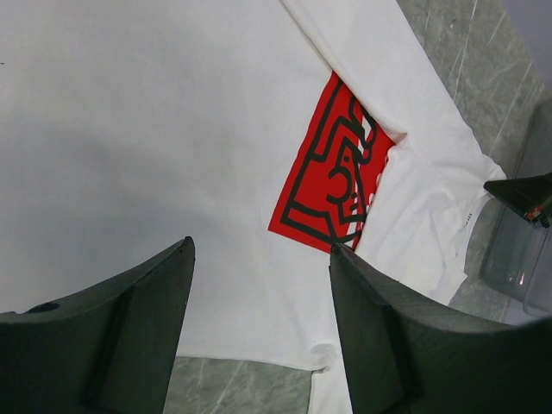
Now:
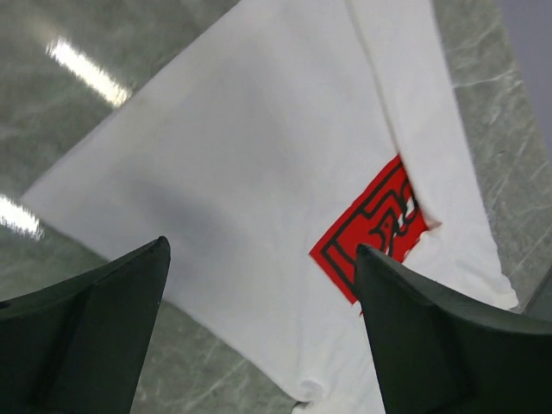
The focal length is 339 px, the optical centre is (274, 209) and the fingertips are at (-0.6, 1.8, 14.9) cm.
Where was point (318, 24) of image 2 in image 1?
out of view
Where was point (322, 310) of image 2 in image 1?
[305, 277]
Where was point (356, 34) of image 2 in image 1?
out of view
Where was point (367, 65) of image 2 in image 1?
out of view
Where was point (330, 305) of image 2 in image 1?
[313, 268]
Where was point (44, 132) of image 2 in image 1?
out of view
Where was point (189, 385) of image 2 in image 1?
[192, 412]
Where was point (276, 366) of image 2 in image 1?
[278, 350]
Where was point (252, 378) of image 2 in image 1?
[257, 371]
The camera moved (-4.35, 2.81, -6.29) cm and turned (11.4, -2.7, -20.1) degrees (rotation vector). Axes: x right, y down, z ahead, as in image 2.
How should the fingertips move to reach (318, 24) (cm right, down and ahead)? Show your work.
Match in image 1: out of view, so can't triangulate
Estimated depth ≈ 29.9 cm
Right of the camera ≈ 3.9 cm
Down from the camera ≈ -16.5 cm
From the fingertips = (right, down, depth) - fingertips = (3.9, -16.5, 29.9) - (-0.6, 1.8, 14.9) = (4.5, -18.3, 15.0) cm
Between the fingers? no
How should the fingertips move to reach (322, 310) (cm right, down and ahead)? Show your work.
Match in image 1: (305, 277)
Lens distortion: small
With the camera's turn undone = (305, 277) rotated by (-11.4, 2.7, 20.1) degrees = (284, 360)
Disparity in y = 360 - 310 = 50 px
Pixels from centre = 360 - 209 = 151 px
Depth = (focal length × move down - pixels from centre × move ahead) / disparity = (339 × 2.81 - 151 × (-6.29)) / 50 = (952.59 - (-949.79)) / 50 = 1902.38 / 50 = 38.0 cm
Right of the camera ≈ 5.3 cm
Down from the camera ≈ 11.5 cm
From the fingertips = (right, down, depth) - fingertips = (5.3, 11.5, 38.0) - (-0.6, 1.8, 14.9) = (5.9, 9.7, 23.1) cm
Between the fingers? no
